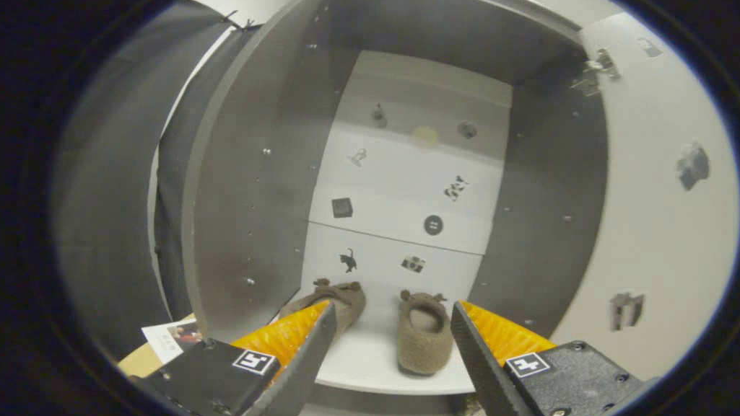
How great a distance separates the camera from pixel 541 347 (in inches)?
2.51

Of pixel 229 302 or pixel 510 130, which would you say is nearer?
pixel 229 302

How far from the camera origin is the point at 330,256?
41.6 cm

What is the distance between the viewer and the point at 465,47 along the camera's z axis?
307 millimetres

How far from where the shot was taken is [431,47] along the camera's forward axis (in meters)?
0.34

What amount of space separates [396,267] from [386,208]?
0.12 meters

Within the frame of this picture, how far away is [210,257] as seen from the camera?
167 mm

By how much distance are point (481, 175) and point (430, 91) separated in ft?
0.71

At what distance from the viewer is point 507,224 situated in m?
0.34

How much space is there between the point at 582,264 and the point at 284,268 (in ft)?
1.32

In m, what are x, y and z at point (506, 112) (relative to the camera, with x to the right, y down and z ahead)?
(0.276, -0.233, 0.383)

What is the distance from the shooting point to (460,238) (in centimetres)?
40.0

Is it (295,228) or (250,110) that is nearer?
(250,110)

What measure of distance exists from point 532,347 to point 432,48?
0.53 meters

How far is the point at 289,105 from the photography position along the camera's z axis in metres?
0.24

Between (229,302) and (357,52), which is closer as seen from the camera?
(229,302)

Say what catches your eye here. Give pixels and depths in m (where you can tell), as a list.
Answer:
- shoe cabinet [249, 190]: 0.218 m
- hinge [592, 67]
- paper sheet [170, 338]
- white cabinet door [660, 226]

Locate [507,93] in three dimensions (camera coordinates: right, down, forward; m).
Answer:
(0.291, -0.294, 0.380)
